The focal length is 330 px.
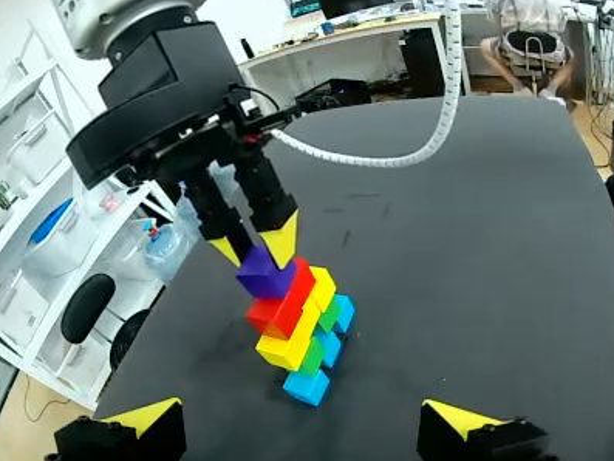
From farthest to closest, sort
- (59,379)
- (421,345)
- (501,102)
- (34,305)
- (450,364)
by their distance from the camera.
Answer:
(59,379) > (34,305) > (501,102) > (421,345) > (450,364)

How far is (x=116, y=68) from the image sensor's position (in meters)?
0.155

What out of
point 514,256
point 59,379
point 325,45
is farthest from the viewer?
point 325,45

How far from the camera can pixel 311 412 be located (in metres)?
0.284

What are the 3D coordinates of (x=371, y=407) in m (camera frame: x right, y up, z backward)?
(0.062, -0.162, -0.266)

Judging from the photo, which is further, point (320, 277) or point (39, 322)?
point (39, 322)

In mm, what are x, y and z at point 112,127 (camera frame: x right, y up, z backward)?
(-89, 52, -128)

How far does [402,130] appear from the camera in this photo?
0.614 meters

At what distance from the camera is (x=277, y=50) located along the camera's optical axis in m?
2.432

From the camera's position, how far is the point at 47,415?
1.326 meters

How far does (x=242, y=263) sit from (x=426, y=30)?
2451 millimetres

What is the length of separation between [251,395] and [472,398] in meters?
0.232

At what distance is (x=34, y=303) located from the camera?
1.051m

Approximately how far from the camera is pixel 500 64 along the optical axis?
1.725 m

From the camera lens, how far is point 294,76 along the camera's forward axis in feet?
10.663

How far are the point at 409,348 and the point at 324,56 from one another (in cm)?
328.4

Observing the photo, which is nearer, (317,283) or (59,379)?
(317,283)

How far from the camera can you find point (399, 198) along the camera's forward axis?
467mm

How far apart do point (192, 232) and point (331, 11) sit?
91.34 inches

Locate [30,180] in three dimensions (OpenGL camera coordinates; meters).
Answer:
(-1.269, 0.304, -1.101)

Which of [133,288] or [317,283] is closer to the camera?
[317,283]

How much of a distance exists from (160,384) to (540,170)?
2.095 feet

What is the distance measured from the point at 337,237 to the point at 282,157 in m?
0.324
